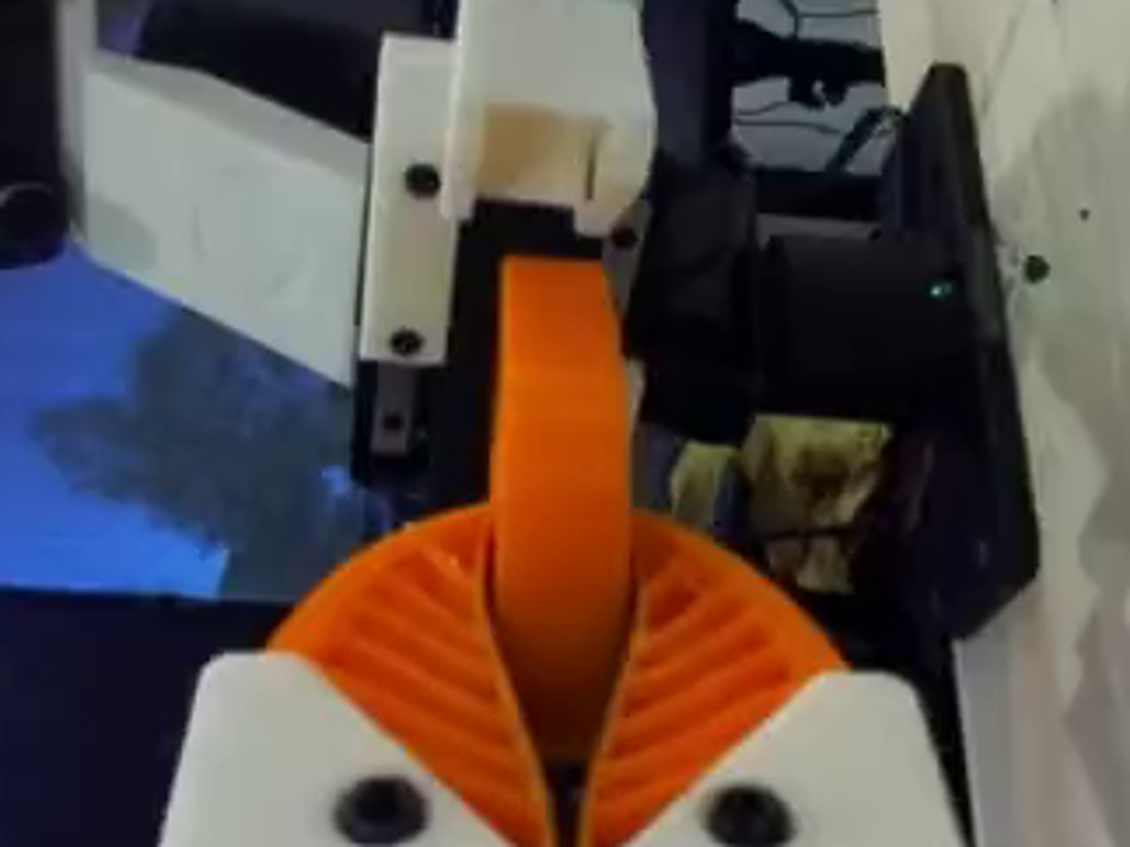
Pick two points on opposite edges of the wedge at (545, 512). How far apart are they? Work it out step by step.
Actual size ≈ 1.9 cm
Opposite edges: (491, 512), (634, 512)
Apparent size = 634 - 491 = 143 px
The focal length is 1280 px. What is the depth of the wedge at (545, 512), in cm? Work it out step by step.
Distance from the camera = focal length · actual size / apparent size = 1280 · 1.9 / 143 = 17.0 cm
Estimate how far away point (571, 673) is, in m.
0.17
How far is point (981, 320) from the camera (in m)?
0.41
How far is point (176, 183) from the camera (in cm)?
31.5
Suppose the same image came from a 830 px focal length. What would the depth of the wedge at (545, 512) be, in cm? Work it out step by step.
Distance from the camera = focal length · actual size / apparent size = 830 · 1.9 / 143 = 11.0 cm
